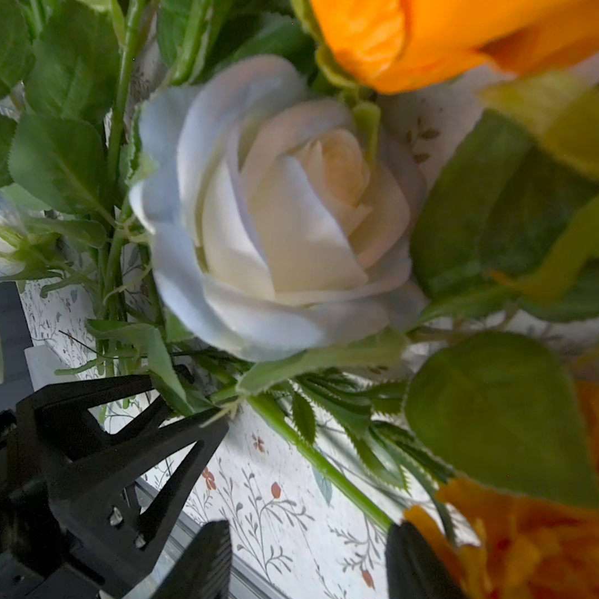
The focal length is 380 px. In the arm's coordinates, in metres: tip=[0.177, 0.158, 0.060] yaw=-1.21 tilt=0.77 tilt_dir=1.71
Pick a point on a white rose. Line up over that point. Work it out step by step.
White rose: at (269, 214)
Spot straight below the gripper: (401, 461)
Error right in the picture ≈ -0.013 m
Error up in the picture ≈ 0.074 m
Picture right, in the arm's axes = (cos(yaw), sin(yaw)) = (cos(-1.21), sin(-1.21)) = (0.353, -0.936)
Picture up, in the arm's axes = (-sin(yaw), cos(yaw)) = (0.936, 0.353)
Move = error right · picture right + error up · picture up = -0.013 · (0.353, -0.936) + 0.074 · (0.936, 0.353) = (0.065, 0.038) m
New position = tip + move = (0.177, 0.158) + (0.065, 0.038) = (0.242, 0.196) m
Distance to move = √(0.065² + 0.038²) = 0.075 m
Lined up already (within 0.02 m)? 0.075 ≥ 0.02, so no
